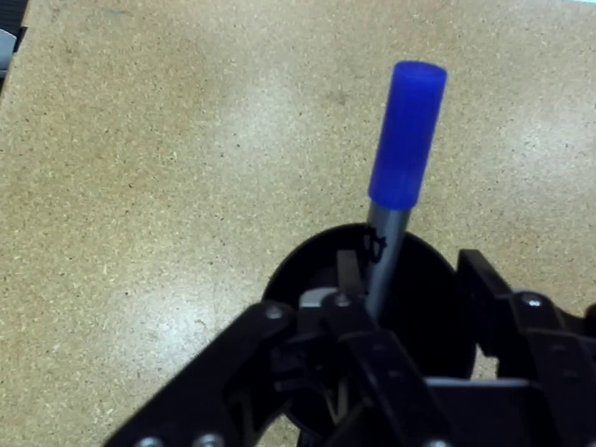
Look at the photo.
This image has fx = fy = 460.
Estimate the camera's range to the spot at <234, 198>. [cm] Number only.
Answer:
29.3
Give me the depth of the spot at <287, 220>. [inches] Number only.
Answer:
11.4
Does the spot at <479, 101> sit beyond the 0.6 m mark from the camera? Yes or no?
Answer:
No.
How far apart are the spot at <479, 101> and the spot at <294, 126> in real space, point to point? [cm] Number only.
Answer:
12.7
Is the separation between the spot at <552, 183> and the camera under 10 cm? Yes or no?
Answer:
No.
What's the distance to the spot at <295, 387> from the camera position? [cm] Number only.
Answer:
12.0
